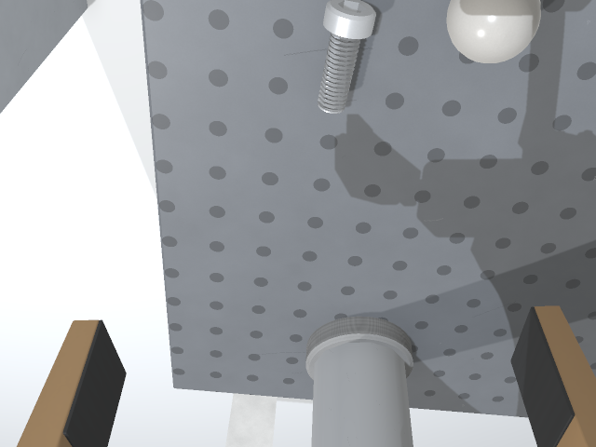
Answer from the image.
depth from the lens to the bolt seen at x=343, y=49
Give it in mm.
Looks like 281 millimetres.
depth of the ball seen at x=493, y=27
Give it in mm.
Looks like 245 millimetres.
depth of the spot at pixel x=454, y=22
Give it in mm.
Looks like 256 millimetres.
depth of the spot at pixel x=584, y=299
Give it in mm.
Looks like 426 millimetres.
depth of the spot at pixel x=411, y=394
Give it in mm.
Looks like 528 millimetres.
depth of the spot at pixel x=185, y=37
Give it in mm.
Looks like 302 millimetres.
